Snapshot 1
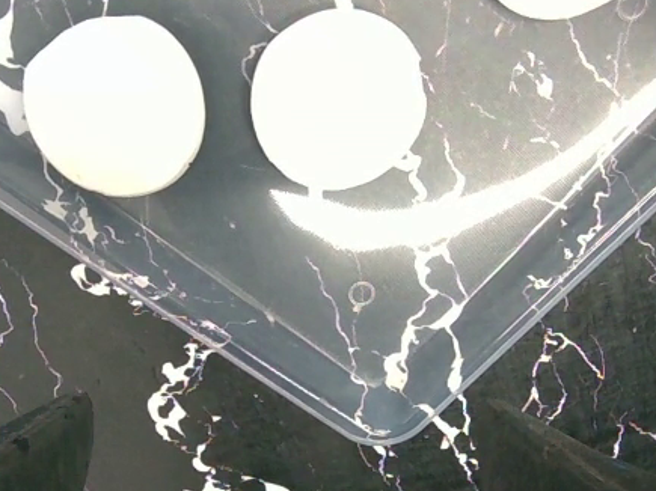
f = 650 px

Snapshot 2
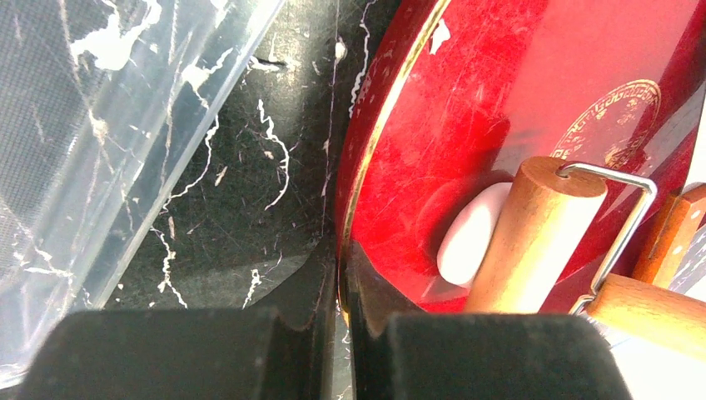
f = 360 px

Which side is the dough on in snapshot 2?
Right.
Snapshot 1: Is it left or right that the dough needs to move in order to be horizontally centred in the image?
Right.
